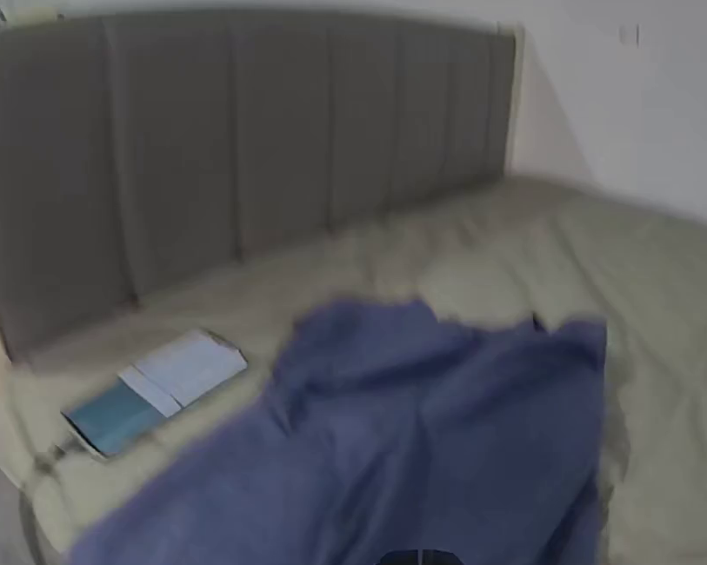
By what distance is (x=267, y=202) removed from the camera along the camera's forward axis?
2.206 ft

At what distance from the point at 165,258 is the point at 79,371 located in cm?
18.2

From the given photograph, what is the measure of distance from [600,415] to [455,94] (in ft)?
2.492

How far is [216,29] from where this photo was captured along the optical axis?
531 millimetres

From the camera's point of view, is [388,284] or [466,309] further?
[388,284]

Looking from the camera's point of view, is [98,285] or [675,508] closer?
[675,508]

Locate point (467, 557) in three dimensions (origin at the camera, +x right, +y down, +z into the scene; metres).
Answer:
(0.063, 0.159, 0.249)

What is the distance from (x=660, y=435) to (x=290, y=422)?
30.5cm

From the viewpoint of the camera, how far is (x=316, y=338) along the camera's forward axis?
0.458 m

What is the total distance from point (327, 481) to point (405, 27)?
2.395 ft

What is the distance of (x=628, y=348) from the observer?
459 mm

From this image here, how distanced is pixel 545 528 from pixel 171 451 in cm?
27.2

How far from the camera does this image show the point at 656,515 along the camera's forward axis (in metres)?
0.270

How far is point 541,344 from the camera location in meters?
0.376

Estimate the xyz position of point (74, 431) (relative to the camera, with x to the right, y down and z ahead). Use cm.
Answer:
(-23.4, 11.4, 35.8)

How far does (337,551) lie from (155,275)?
42.2 centimetres

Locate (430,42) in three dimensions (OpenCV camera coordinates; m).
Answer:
(0.127, -0.437, 0.825)

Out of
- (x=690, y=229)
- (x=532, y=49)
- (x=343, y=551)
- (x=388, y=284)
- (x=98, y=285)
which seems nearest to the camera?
(x=343, y=551)

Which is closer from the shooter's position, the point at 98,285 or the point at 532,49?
the point at 98,285

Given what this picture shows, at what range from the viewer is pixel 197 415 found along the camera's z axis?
38.4 centimetres

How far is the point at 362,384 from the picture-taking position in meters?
0.405

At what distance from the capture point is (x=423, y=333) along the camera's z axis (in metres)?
0.458

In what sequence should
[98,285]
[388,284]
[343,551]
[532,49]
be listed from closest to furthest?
[343,551] → [98,285] → [388,284] → [532,49]
